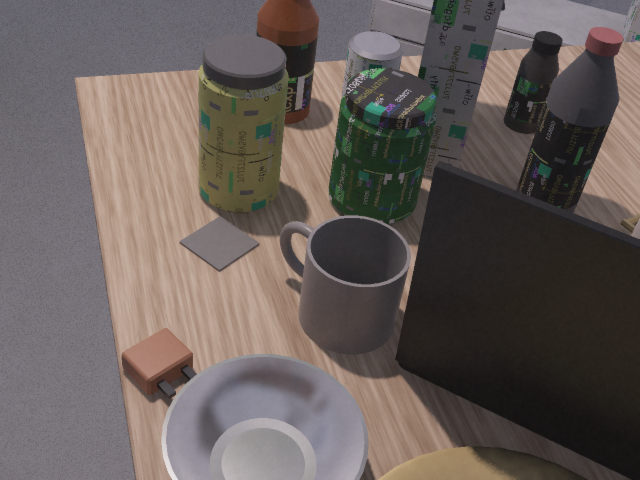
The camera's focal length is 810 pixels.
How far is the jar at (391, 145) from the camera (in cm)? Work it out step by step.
Physical size ≈ 8.7 cm
Edges: (336, 135), (428, 153)
Size in the image = √((428 - 336)² + (153 - 135)²) = 94 px
Distance = focal length × physical size / size in the image = 810 × 8.7 / 94 = 75.0 cm
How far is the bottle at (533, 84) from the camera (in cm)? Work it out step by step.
Physical size ≈ 11.5 cm
Edges: (518, 131), (551, 32)
Size in the image = √((551 - 518)² + (131 - 32)²) = 104 px
Distance = focal length × physical size / size in the image = 810 × 11.5 / 104 = 89.6 cm
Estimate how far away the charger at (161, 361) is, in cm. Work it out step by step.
Physical size ≈ 4.5 cm
Edges: (138, 384), (181, 342)
Size in the image = √((181 - 138)² + (384 - 342)²) = 60 px
Distance = focal length × physical size / size in the image = 810 × 4.5 / 60 = 60.8 cm
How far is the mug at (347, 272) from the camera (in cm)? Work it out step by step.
Physical size ≈ 11.3 cm
Edges: (341, 216), (357, 353)
Size in the image = √((357 - 341)² + (353 - 216)²) = 138 px
Distance = focal length × physical size / size in the image = 810 × 11.3 / 138 = 66.3 cm
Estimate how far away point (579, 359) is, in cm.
54.6
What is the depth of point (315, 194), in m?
0.816
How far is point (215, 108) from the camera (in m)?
0.705
